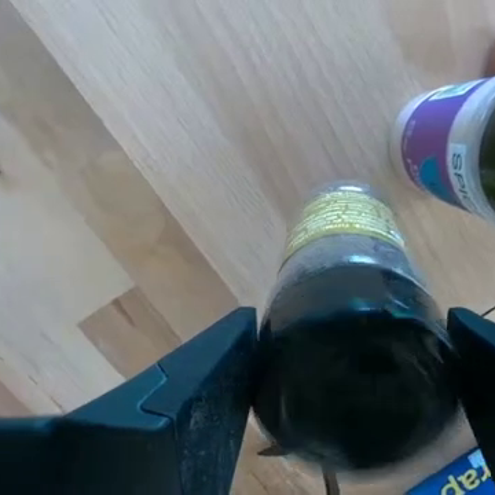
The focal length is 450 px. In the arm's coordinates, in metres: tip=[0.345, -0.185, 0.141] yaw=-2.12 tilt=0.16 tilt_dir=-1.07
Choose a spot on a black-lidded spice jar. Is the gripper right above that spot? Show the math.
Black-lidded spice jar: pixel (356, 396)
Spot straight below the gripper: (355, 323)
Gap right in the image ≈ -0.004 m
Gap up in the image ≈ -0.003 m
Image right, in the arm's axes = (cos(yaw), sin(yaw)) = (cos(-2.12), sin(-2.12)) = (-0.522, -0.853)
Image up, in the arm's axes = (-sin(yaw), cos(yaw)) = (0.853, -0.522)
Move = gap right × image right + gap up × image up = -0.004 × (-0.522, -0.853) + (-0.003) × (0.853, -0.522) = (0.000, 0.005) m
New position = tip + move = (0.345, -0.185) + (0.000, 0.005) = (0.345, -0.180) m
Distance to move = √(0.000² + 0.005²) = 0.005 m
Lined up (within 0.02 m)? 0.005 < 0.02, so yes
